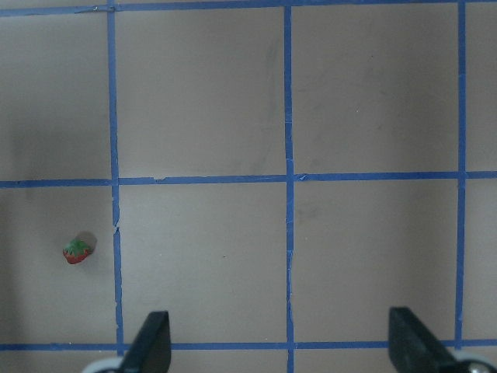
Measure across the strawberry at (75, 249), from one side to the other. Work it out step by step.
Actual size ≈ 2.8 cm
Edges: (70, 242), (83, 259)
Size in pixels = √((83 − 70)² + (259 − 242)²) = 21 px
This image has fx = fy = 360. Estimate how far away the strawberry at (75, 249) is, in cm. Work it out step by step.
Distance from the camera = focal length × actual size ÷ size in pixels = 360 × 2.8 ÷ 21 = 48.0 cm
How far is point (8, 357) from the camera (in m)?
0.52
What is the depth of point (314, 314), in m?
0.51
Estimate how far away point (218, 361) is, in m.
0.52
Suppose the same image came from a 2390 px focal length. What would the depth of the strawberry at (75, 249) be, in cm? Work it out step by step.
Distance from the camera = focal length × actual size ÷ size in pixels = 2390 × 2.8 ÷ 21 = 318.7 cm
